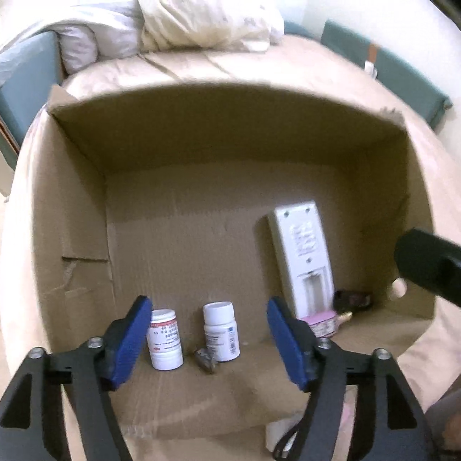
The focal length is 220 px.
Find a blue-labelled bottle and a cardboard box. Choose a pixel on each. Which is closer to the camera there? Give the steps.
Blue-labelled bottle: at (222, 332), depth ~ 16.0 cm
Cardboard box: at (77, 220), depth ~ 12.6 cm
Comparison: 12.6 < 16.0
Closer to the camera: cardboard box
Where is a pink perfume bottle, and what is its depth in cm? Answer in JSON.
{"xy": [324, 325], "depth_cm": 15.9}
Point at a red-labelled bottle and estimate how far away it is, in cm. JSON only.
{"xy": [165, 339], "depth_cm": 15.4}
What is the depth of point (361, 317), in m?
0.183
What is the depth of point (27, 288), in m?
0.186
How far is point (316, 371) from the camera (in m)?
0.062
